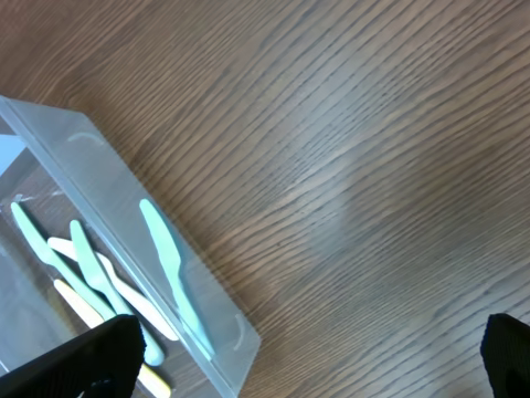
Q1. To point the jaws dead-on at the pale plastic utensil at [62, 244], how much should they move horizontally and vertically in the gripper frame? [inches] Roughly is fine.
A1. It's 10 in left and 5 in down.

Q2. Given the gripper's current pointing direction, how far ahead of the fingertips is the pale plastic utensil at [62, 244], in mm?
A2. Something like 249 mm.

